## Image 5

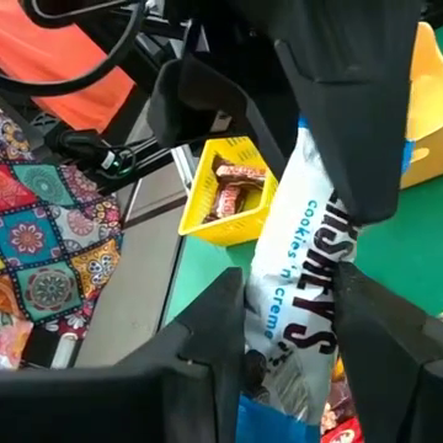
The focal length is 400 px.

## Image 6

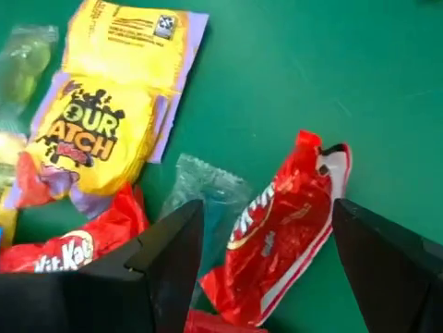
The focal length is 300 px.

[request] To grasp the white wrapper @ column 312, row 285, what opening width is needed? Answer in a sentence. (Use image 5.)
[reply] For the white wrapper @ column 312, row 285, the width is 2.1 cm.
